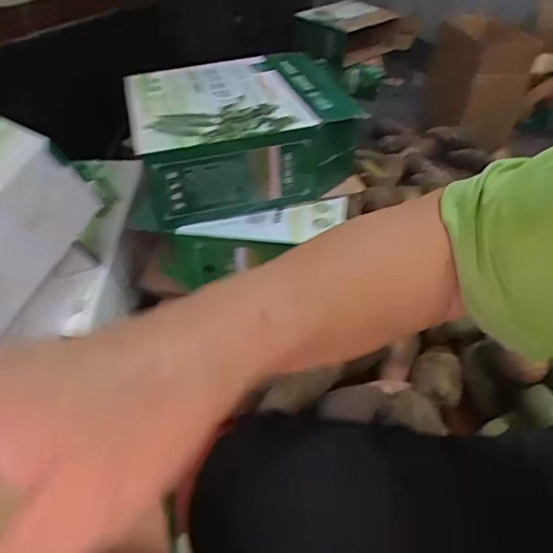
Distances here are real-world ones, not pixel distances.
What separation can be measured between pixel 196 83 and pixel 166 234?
0.32 meters

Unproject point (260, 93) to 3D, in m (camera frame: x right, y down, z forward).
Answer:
(-0.029, -0.317, 0.791)

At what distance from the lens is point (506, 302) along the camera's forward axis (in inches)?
9.10

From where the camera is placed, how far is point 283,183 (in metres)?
0.74

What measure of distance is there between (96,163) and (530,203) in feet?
2.67

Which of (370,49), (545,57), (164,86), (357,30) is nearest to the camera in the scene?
(164,86)

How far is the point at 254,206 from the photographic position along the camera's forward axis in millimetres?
753

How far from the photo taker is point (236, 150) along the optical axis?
68.0 centimetres

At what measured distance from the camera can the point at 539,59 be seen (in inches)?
58.64

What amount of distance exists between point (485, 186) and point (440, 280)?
5.6 centimetres

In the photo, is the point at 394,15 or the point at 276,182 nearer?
the point at 276,182

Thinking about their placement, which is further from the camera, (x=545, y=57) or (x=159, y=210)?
(x=545, y=57)

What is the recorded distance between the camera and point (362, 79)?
6.224ft

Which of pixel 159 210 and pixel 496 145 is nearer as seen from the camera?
pixel 159 210

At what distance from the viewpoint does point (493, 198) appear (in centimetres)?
23.8

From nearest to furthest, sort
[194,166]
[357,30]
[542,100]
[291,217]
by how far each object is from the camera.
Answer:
[194,166]
[291,217]
[542,100]
[357,30]

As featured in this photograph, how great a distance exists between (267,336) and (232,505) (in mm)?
142

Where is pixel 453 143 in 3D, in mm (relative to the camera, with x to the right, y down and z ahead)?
(576, -433, 1486)

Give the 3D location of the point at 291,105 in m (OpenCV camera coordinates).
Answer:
(0.025, -0.278, 0.741)

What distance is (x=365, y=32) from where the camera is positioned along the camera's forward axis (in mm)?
1835

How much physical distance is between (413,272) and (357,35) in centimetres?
185.4

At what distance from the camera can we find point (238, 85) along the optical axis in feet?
2.68

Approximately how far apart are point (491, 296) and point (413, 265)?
4.2 centimetres
